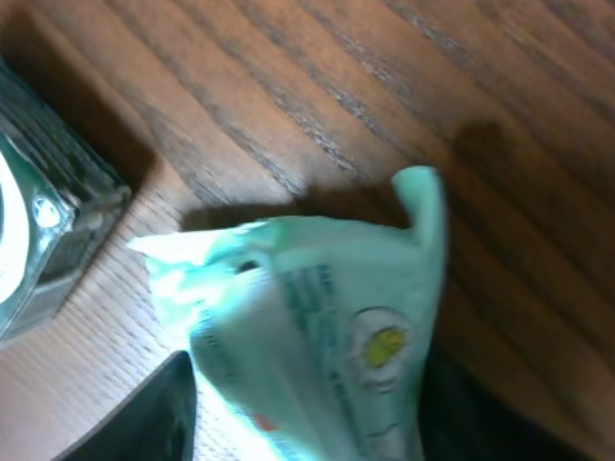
* **required lateral move for the green Zam-Buk box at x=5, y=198:** left
* **TCP to the green Zam-Buk box along tool axis (millimeters):** 25
* **claw alignment to the teal packet at x=299, y=295 (millimeters):** right: 2, up: 26
* **the teal packet at x=299, y=295 depth estimate (millimeters):** 79
